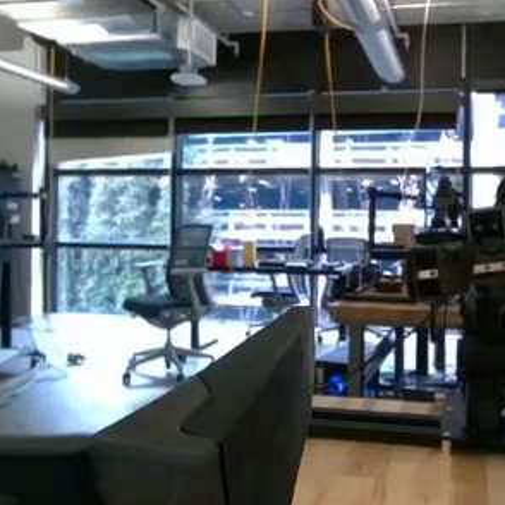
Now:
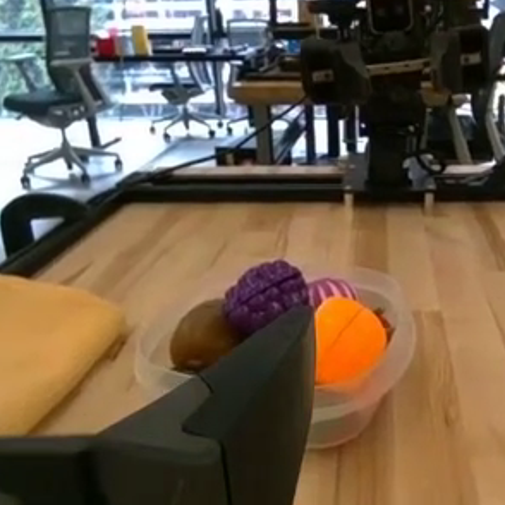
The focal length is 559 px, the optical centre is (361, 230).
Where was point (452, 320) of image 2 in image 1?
out of view
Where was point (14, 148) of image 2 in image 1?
[123, 344]
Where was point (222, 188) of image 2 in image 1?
[319, 422]
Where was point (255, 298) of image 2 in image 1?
out of view
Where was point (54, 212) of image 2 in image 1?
hidden
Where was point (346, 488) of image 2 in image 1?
out of view
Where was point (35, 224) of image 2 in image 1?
hidden
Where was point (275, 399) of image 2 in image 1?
on the gripper
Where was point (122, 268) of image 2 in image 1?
out of view
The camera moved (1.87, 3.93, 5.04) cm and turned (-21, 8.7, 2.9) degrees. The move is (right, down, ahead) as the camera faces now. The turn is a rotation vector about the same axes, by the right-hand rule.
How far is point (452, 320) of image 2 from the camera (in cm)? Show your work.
In image 1: out of view, so can't triangulate
Depth ≈ 46.8 cm
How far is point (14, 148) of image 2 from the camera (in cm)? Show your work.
In image 1: (123, 344)
Lens distortion: small
Corrected for the turn = (123, 344) rotated by (21, -8.7, -2.9) degrees = (19, 152)
Disparity in x = 19 - 14 = 5 px, too small to triangulate
Depth ≈ 446.9 cm
